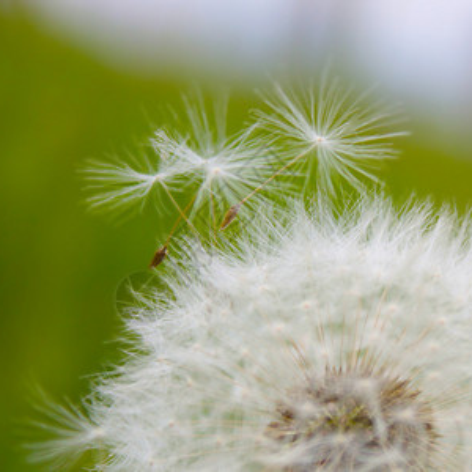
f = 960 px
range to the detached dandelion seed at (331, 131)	86 millimeters
